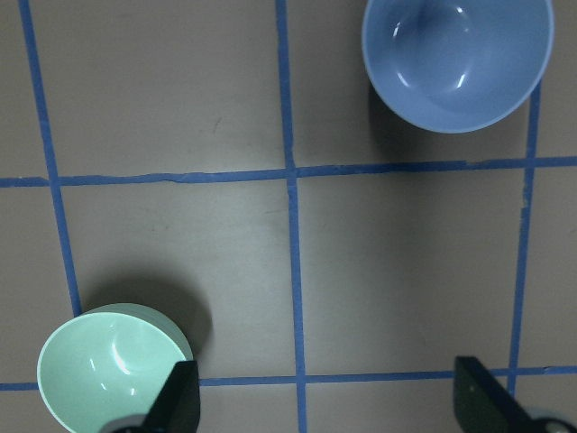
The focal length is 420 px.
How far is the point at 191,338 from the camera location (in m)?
0.477

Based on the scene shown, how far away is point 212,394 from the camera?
48.9 centimetres

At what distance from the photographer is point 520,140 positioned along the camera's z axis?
42.0 cm

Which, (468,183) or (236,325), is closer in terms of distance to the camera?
(468,183)

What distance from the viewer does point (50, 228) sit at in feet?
1.446

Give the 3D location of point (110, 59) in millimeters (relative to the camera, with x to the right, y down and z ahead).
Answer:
(-175, -146, 397)

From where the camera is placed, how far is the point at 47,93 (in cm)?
40.5

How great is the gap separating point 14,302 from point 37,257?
0.208ft

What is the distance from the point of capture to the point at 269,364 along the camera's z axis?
0.486 metres

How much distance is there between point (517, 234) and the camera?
0.445 m

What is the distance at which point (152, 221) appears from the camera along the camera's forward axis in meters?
0.440

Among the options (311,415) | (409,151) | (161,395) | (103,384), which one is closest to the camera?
(161,395)

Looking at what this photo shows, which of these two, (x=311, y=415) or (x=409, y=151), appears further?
(x=311, y=415)

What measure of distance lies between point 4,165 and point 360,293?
391mm

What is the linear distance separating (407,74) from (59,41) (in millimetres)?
325

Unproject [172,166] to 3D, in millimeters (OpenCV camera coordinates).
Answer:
(-124, -49, 426)

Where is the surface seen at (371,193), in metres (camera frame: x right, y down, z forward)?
(0.078, -0.022, 0.432)

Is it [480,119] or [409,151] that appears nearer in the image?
[480,119]

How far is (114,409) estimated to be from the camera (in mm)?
455

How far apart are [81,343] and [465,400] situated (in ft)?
1.384

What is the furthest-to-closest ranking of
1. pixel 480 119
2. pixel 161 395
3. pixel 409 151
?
1. pixel 409 151
2. pixel 480 119
3. pixel 161 395

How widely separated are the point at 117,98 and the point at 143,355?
272mm

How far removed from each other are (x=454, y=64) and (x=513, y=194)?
0.485ft
